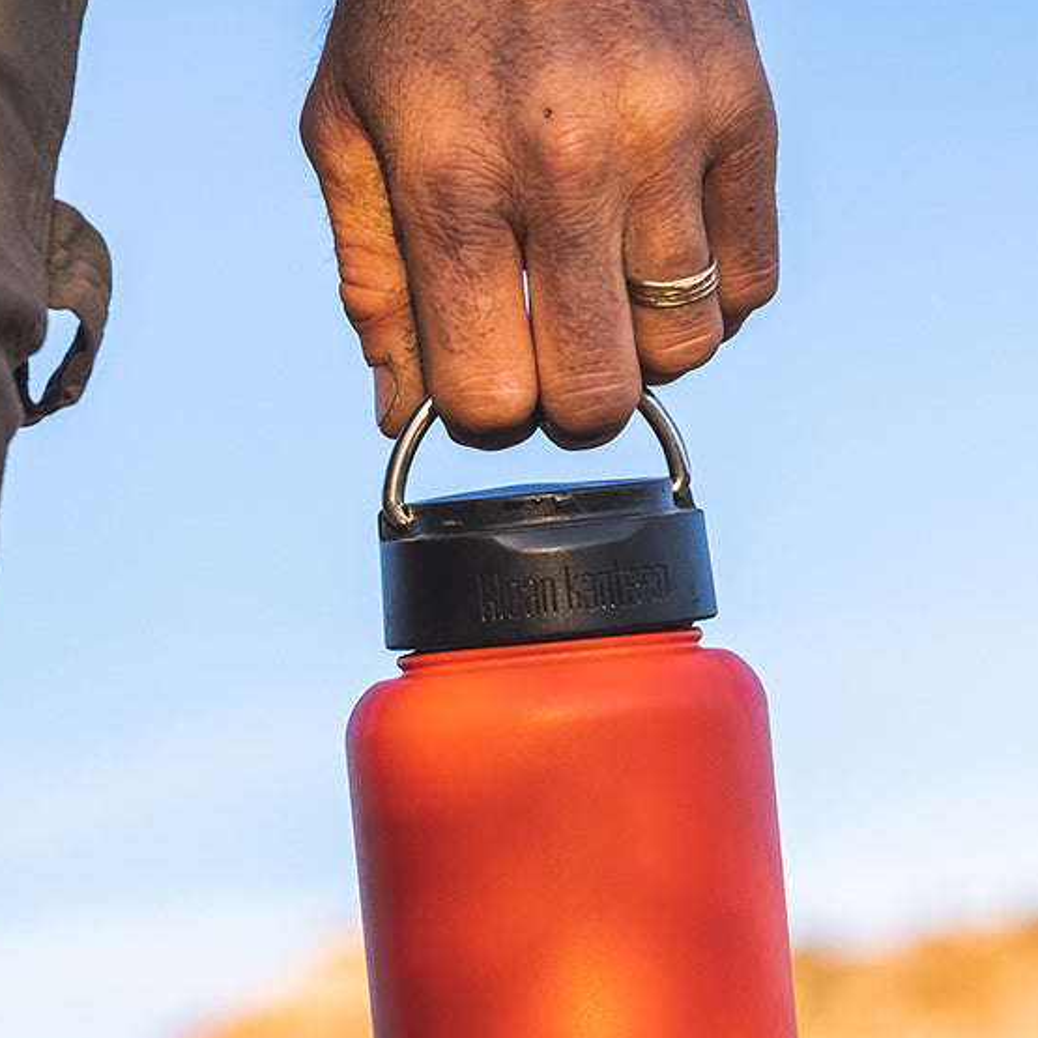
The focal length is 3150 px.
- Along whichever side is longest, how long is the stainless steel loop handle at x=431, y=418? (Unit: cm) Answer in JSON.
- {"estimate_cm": 6.2}
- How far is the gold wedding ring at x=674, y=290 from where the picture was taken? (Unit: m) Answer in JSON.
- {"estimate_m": 0.646}
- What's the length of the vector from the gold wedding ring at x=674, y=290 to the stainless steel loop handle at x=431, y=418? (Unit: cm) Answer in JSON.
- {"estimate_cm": 5.8}
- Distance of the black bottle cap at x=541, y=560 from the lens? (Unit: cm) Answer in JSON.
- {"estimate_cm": 64.9}
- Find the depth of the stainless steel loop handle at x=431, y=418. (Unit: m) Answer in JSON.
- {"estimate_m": 0.659}
